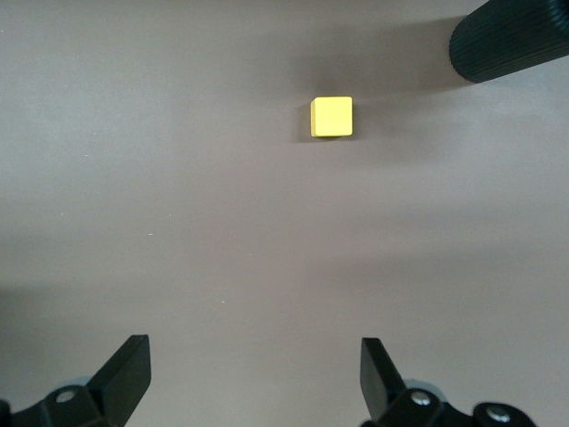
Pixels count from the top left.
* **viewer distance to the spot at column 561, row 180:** 56.0cm.
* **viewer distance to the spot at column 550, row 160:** 55.3cm.
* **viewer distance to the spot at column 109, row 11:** 48.4cm.
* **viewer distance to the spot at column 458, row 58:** 50.0cm.
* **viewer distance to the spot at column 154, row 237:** 54.0cm.
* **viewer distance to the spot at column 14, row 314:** 55.0cm.
